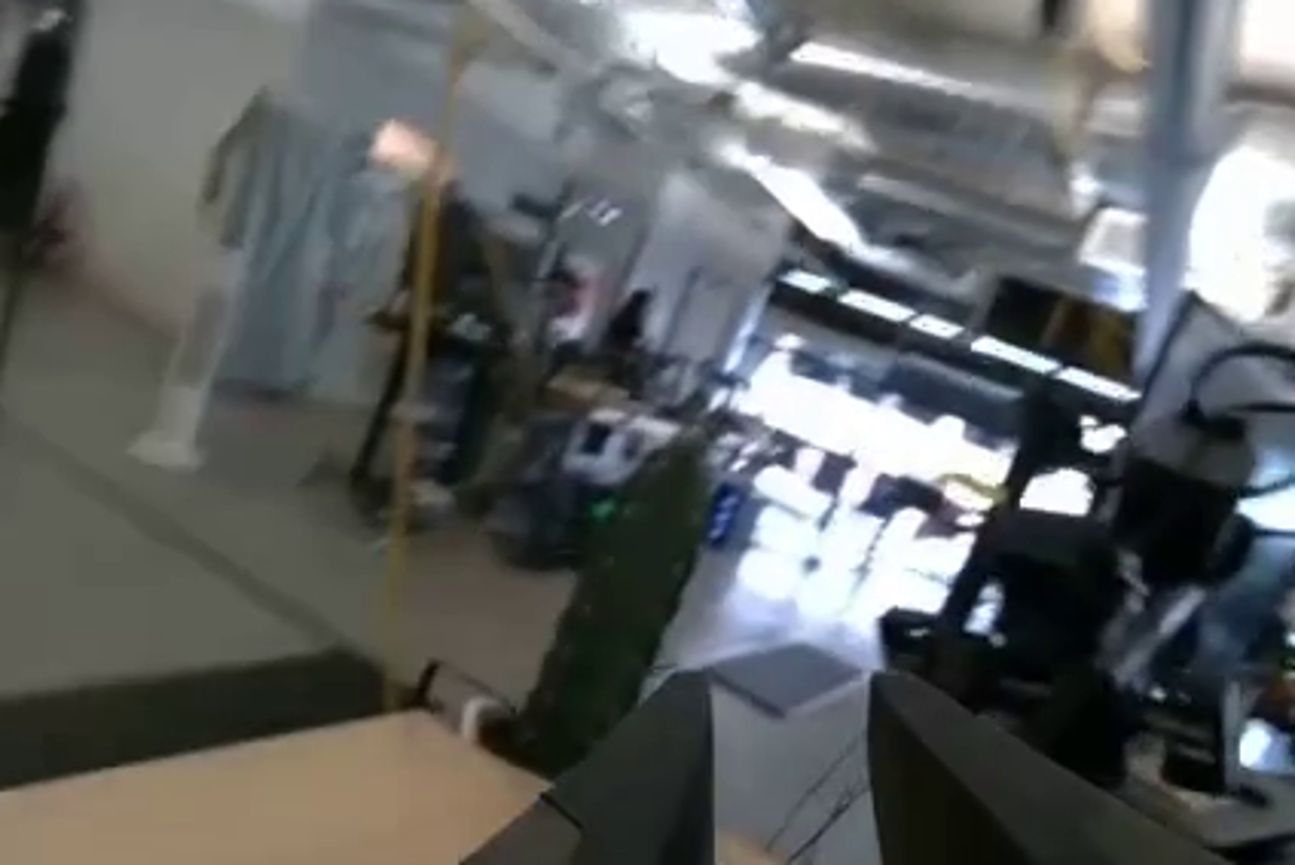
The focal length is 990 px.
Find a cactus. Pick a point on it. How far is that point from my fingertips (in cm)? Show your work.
Where the fingertips would meet: at (801, 717), depth ≈ 11.0 cm
Cactus: at (597, 670), depth ≈ 62.0 cm
Ahead = object depth - fingertip depth = 62.0 - 11.0 = 51.0 cm
Right of the fingertips ≈ -8.1 cm
Down from the fingertips ≈ 6.0 cm
Distance = sqrt(ahead^2 + right^2 + down^2) = sqrt(51.0^2 + (-8.1)^2 + 6.0^2) = 52.0 cm
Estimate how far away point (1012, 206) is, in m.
4.729
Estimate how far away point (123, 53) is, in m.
4.577
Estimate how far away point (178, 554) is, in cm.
340.3
